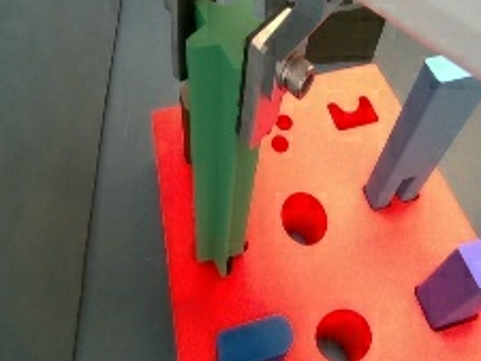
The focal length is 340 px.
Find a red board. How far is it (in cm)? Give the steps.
Pixel: (370, 263)
Edges: (170, 272), (458, 242)
Span in pixels = sqrt((458 - 170)^2 + (272 - 242)^2) = 290 px
Physical span: about 21.2 cm
Distance from the camera = focal length * physical span / span in pixels = 340 * 21.2 / 290 = 24.9 cm
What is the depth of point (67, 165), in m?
0.32
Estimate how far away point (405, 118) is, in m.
0.21
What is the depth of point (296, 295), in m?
0.23
